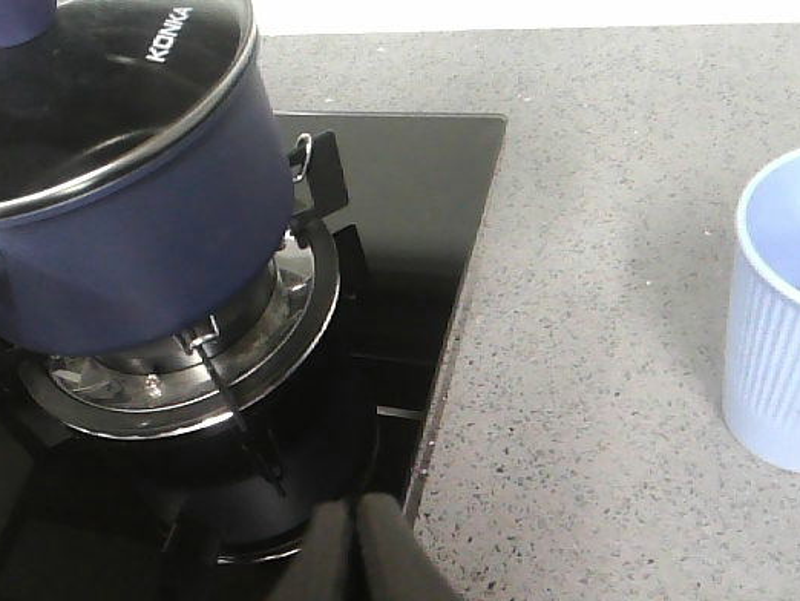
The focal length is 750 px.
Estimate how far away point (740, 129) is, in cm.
42.0
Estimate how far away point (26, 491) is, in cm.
35.5
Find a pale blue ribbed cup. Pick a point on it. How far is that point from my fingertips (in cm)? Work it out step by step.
Where the fingertips would meet: at (363, 555), depth: about 11.7 cm
Pale blue ribbed cup: at (783, 359), depth: about 24.6 cm
Ahead = object depth - fingertip depth = 24.6 - 11.7 = 12.9 cm
Right of the fingertips: about 13.8 cm
Down from the fingertips: about -2.9 cm
Distance = sqrt(ahead^2 + right^2 + down^2) = sqrt(12.9^2 + 13.8^2 + (-2.9)^2) = 19.1 cm
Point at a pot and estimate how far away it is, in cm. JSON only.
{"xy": [85, 177], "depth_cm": 24.8}
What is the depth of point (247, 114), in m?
0.28
